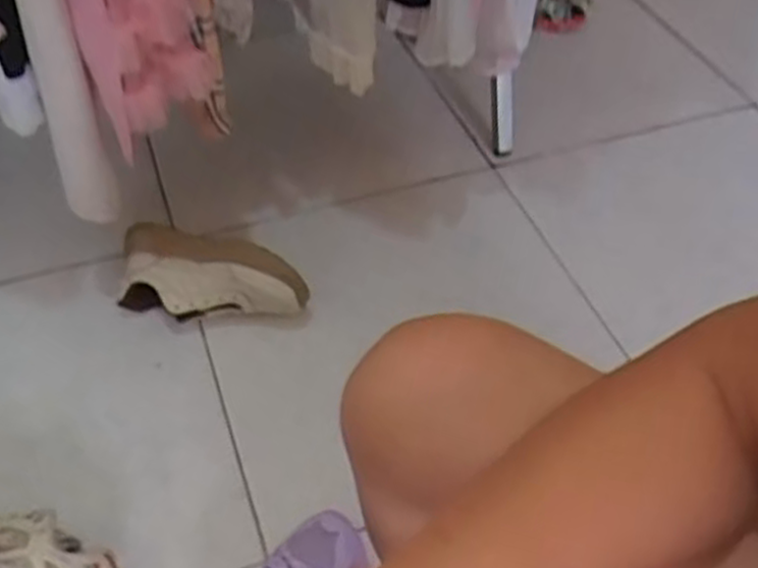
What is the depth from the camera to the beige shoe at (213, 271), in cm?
102.2
